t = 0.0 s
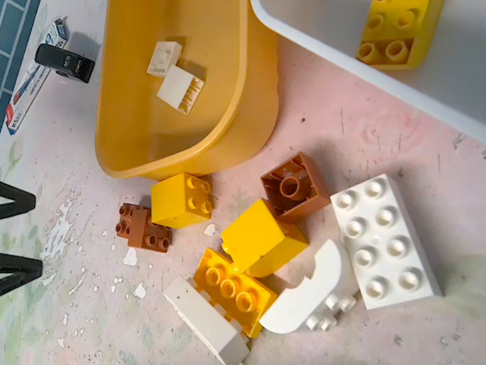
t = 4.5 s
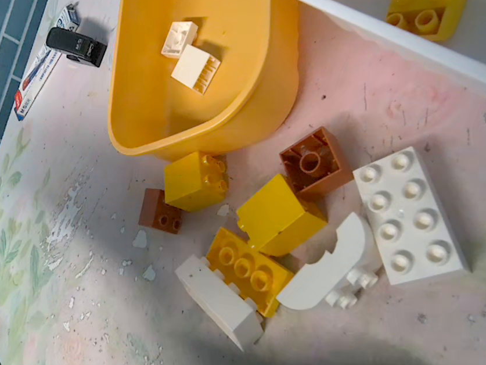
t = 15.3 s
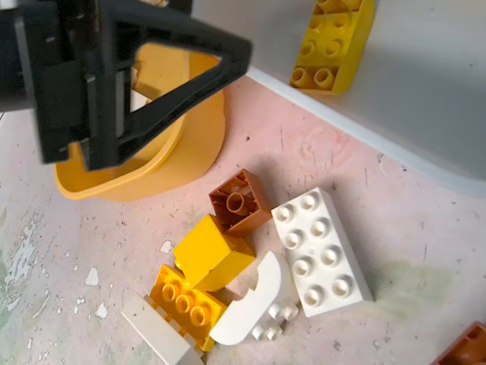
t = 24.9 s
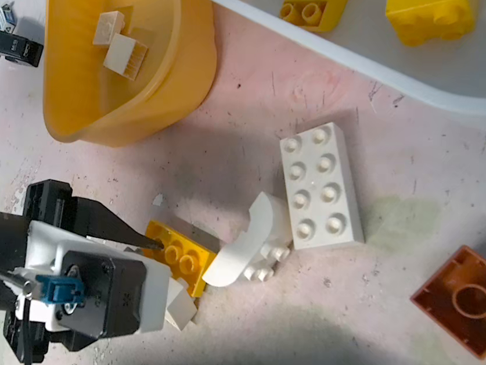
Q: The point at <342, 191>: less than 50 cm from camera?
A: yes
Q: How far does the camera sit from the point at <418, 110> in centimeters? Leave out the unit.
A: 24.2
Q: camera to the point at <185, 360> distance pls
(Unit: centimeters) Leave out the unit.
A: 28.1
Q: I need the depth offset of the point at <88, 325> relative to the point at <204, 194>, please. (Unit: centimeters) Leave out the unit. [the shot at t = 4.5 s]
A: 7.0
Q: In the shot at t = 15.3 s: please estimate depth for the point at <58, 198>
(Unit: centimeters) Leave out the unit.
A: 42.9
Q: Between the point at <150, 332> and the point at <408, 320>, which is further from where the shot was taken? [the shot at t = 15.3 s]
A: point at <150, 332>
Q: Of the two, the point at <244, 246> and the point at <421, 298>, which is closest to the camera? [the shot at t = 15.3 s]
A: point at <421, 298>
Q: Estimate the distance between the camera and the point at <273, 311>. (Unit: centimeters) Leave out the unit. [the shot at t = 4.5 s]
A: 27.4
